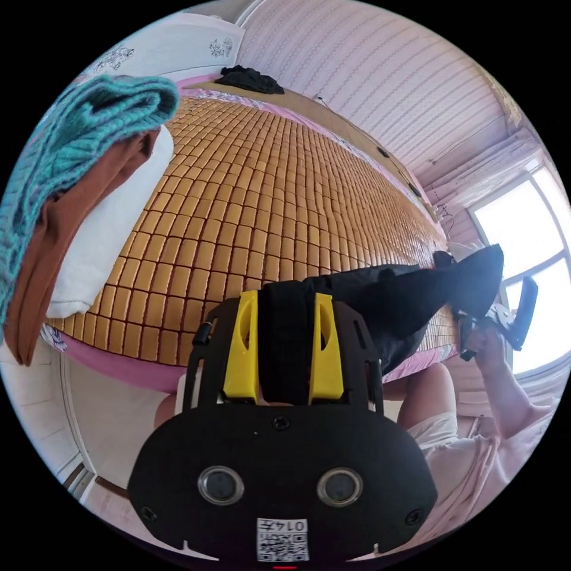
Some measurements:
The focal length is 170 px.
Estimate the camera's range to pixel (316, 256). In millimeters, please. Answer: Approximately 351 millimeters
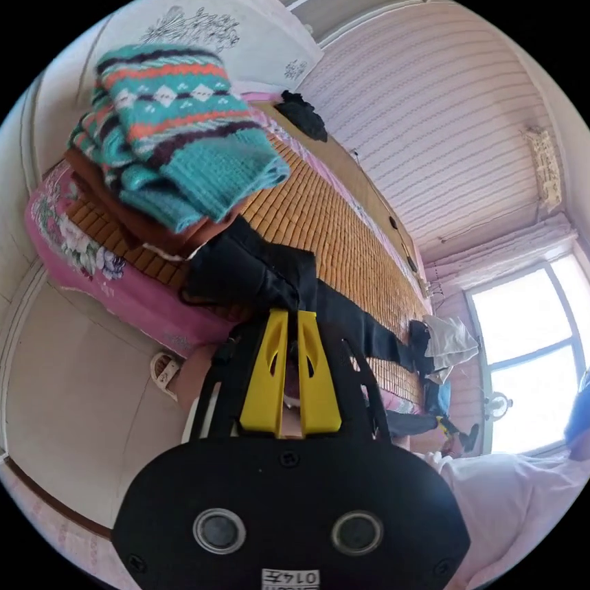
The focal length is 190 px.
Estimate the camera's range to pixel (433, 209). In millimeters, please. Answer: Approximately 2215 millimeters
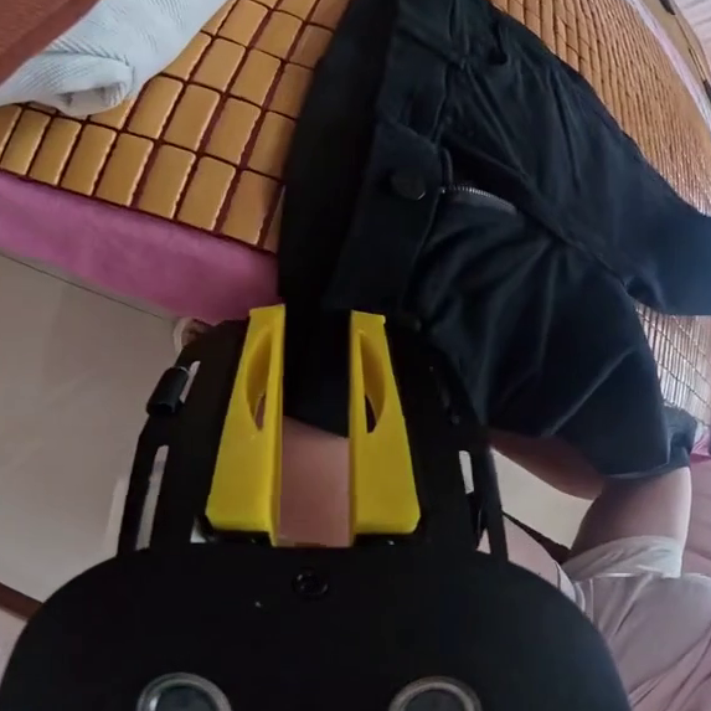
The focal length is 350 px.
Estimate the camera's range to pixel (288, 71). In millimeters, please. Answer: Approximately 201 millimeters
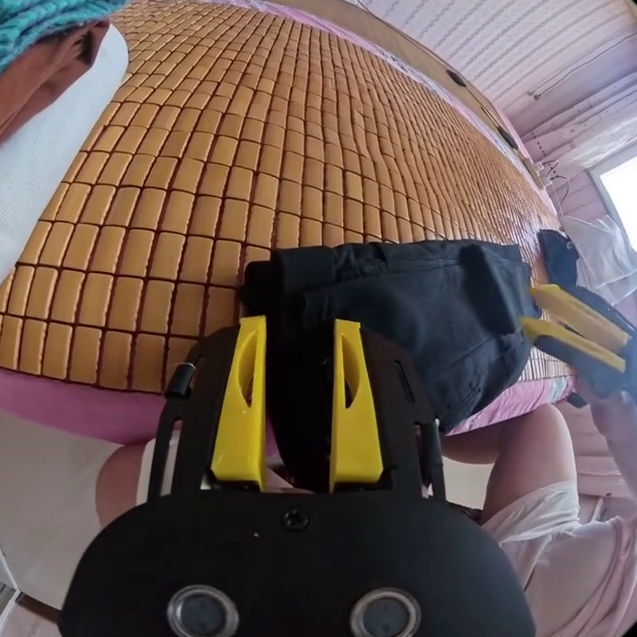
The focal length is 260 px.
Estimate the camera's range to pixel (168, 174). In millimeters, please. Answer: Approximately 223 millimeters
